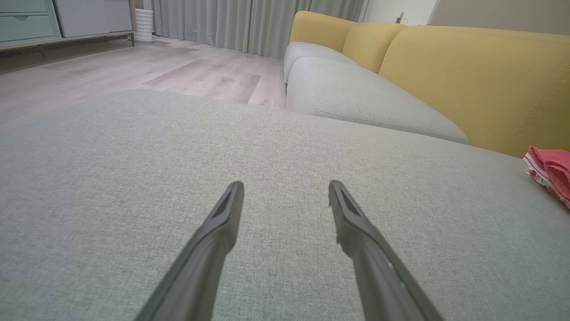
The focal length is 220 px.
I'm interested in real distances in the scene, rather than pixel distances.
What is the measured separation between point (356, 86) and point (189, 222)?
0.803 metres

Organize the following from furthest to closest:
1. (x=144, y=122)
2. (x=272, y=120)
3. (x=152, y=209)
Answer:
(x=272, y=120), (x=144, y=122), (x=152, y=209)

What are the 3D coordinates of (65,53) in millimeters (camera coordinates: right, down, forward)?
(-1881, -1003, 1738)

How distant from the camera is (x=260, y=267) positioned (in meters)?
0.160

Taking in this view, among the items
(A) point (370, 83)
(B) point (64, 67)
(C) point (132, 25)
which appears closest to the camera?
(A) point (370, 83)

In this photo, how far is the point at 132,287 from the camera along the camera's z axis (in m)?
0.136

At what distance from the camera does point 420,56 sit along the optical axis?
108.5cm

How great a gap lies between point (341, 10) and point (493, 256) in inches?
148.62

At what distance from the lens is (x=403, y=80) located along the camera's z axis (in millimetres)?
1203

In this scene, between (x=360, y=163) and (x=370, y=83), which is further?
(x=370, y=83)

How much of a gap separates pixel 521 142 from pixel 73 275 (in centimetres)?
96.9

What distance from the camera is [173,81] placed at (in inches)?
63.34

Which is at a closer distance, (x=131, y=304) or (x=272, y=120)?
(x=131, y=304)

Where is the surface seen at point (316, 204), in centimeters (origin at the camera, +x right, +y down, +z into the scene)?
(3.1, 3.4, 21.6)

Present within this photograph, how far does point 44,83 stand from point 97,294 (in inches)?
70.62

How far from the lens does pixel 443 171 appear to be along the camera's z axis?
312 mm

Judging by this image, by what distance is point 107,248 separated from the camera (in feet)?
0.496

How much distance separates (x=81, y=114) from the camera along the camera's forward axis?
0.298 metres

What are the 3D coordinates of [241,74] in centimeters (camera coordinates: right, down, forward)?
(-43.3, -95.7, 214.9)

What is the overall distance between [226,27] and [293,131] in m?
3.633

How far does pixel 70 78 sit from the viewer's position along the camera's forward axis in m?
1.314

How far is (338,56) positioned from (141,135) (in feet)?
5.754

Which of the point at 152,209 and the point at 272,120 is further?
the point at 272,120
